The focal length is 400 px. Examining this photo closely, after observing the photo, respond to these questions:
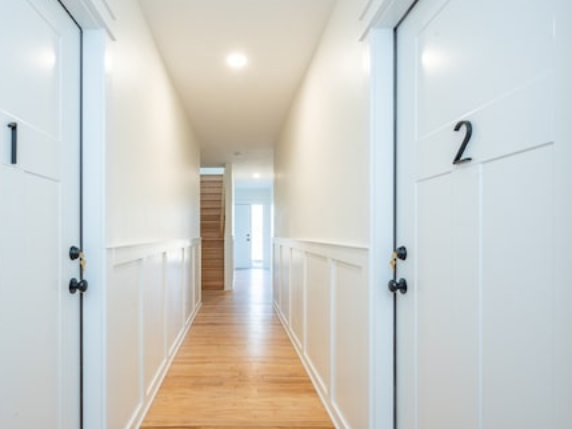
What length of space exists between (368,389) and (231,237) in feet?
18.8

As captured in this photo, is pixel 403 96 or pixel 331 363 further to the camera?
pixel 331 363

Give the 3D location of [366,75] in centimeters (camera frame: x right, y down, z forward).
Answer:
(30, -55, 168)

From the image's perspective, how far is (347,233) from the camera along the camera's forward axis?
196cm

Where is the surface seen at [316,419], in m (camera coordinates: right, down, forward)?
(0.15, 1.09, 2.14)

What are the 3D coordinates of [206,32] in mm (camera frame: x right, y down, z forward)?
(-496, -1098, 2463)

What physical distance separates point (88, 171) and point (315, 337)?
5.96 ft

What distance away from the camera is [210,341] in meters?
3.56

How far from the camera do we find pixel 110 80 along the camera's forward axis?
62.2 inches

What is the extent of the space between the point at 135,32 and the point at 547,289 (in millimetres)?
2025

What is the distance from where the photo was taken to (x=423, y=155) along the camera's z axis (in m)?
1.42

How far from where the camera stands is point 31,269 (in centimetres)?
111

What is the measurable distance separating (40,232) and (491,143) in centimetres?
127

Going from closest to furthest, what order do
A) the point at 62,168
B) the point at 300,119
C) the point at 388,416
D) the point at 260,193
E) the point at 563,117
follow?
the point at 563,117, the point at 62,168, the point at 388,416, the point at 300,119, the point at 260,193

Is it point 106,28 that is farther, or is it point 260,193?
point 260,193

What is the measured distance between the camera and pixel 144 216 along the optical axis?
87.5 inches

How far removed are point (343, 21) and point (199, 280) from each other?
3.91 m

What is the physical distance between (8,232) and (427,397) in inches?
53.4

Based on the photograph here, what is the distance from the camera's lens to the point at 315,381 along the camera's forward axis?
102 inches

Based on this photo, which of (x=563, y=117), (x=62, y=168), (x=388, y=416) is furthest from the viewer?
(x=388, y=416)

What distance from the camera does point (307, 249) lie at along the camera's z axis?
2.99m

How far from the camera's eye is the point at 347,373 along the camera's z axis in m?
1.90

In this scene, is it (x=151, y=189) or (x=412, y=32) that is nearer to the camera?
(x=412, y=32)
